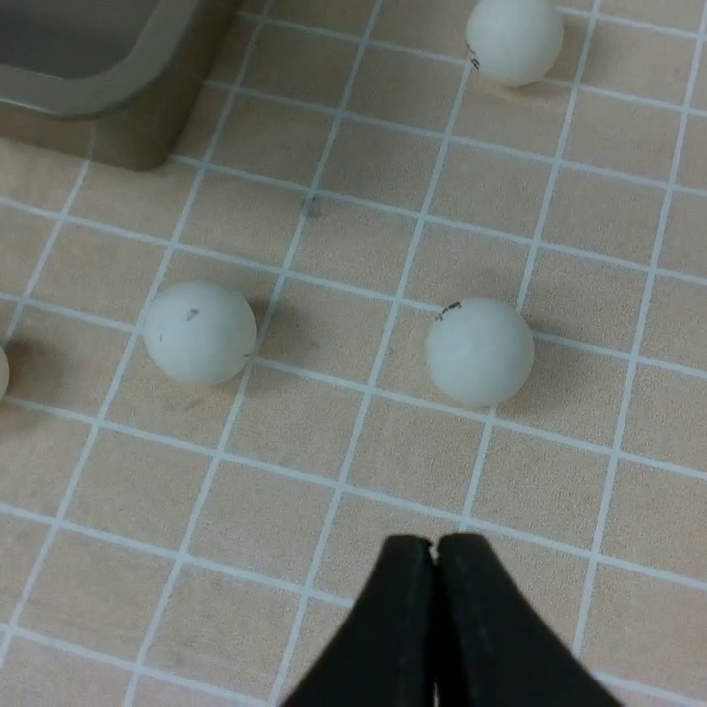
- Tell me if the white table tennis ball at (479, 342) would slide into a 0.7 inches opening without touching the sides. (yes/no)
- no
